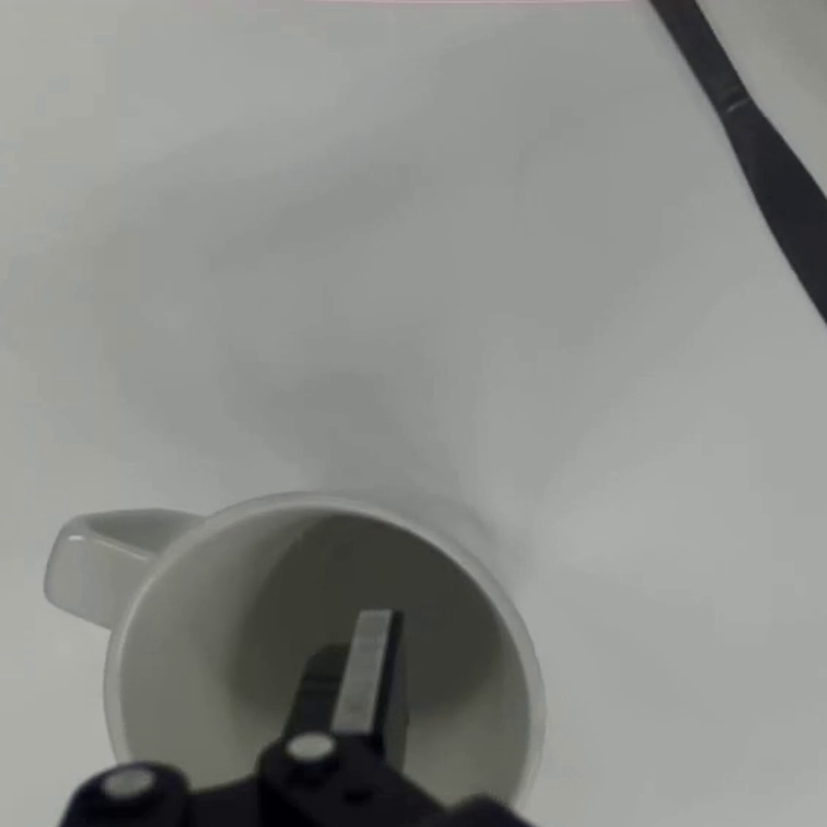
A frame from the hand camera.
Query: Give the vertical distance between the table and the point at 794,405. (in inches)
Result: 0.0 inches
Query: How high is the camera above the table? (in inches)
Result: 12.0 inches
